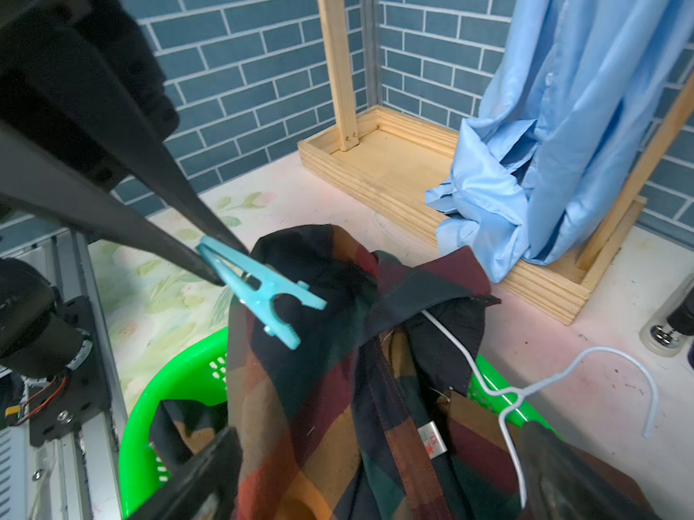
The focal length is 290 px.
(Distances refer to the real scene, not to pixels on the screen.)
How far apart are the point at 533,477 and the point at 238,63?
737 mm

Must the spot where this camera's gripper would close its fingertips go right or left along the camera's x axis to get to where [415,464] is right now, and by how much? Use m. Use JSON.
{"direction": "right", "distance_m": 0.037}

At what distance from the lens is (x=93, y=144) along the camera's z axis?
0.366ft

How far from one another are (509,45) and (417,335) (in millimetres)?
372

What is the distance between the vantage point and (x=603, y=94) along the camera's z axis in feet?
0.573

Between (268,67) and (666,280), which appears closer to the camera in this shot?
(666,280)

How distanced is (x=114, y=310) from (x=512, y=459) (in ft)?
1.746

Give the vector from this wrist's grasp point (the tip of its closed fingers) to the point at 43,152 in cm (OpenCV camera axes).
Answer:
(-9.8, -8.3, 0.3)

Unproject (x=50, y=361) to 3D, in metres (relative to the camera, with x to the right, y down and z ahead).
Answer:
(-0.337, 0.109, 0.365)

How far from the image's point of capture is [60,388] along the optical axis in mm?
366

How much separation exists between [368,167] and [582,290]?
44.4 cm

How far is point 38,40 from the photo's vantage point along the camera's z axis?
0.097m

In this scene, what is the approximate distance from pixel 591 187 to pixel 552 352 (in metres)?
0.186

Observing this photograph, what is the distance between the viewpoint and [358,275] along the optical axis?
0.296 meters

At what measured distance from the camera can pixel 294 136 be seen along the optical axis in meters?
0.761

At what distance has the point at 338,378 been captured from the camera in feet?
0.769

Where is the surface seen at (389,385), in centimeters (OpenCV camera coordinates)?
(3.4, 9.0, 22.0)

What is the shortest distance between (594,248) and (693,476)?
0.235 metres

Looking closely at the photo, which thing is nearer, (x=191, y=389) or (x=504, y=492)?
(x=504, y=492)

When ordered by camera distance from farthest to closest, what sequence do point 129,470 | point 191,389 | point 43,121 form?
point 191,389
point 129,470
point 43,121

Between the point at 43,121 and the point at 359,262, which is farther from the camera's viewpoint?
the point at 359,262

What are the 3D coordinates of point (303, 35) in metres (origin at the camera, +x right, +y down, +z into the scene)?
(-0.090, -0.453, 0.660)

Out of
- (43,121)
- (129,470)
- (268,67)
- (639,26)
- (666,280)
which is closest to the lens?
(43,121)

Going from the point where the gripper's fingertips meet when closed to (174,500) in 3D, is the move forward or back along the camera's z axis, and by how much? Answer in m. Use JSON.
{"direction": "back", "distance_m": 0.025}

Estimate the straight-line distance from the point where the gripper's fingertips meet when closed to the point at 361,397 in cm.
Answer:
12.7

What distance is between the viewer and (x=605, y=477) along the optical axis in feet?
0.479

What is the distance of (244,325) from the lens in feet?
0.723
